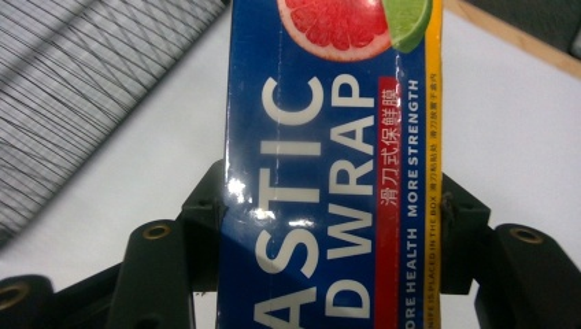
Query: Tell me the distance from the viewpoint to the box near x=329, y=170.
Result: Close to 62 millimeters.
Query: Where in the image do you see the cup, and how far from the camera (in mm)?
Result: I can't spot any cup.
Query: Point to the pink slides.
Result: This photo doesn't show any pink slides.
